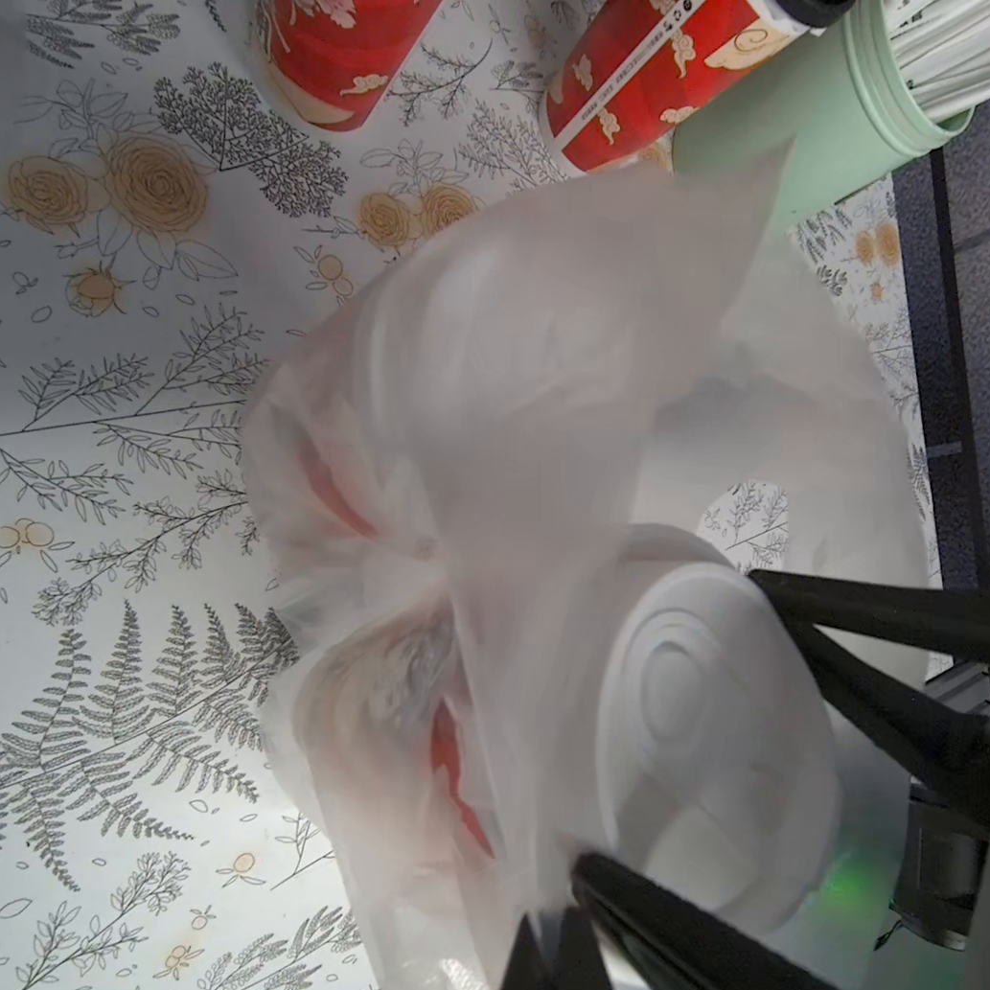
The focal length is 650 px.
Along the direction of approach, how far does the pale green straw cup at x=826, y=98 lie ahead of the tips, in cm? Reply in plain English.

Close to 38.2 cm.

How far left/right must the TCP travel to sit in line with the pale green straw cup at x=826, y=98, in cm? Reply in plain English.

16.2 cm to the right, approximately.

In the wrist-mounted camera's picture, how far above or below the tool's aim does the pale green straw cup at x=826, y=98 appear, in cm? Reply in plain English.

Offset is 14.8 cm up.

